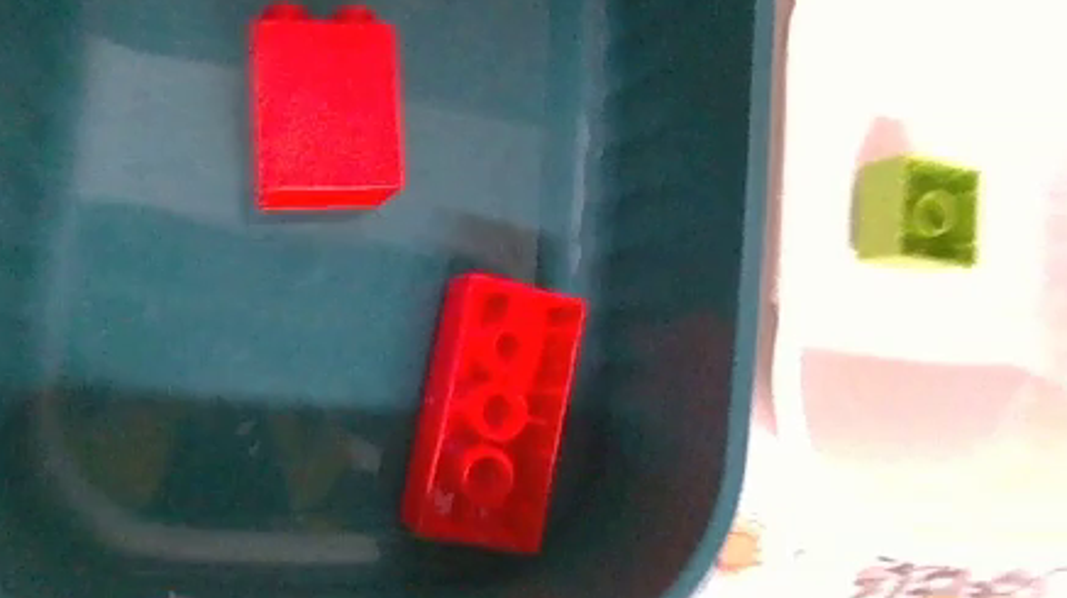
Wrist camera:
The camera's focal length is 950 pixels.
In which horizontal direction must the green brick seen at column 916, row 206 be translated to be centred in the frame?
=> left
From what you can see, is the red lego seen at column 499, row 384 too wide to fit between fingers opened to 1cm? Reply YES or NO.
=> YES
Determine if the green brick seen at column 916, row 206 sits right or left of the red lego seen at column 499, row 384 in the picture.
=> right
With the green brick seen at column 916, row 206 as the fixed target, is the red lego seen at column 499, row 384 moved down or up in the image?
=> up
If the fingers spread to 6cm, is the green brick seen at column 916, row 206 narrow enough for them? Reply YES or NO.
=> YES
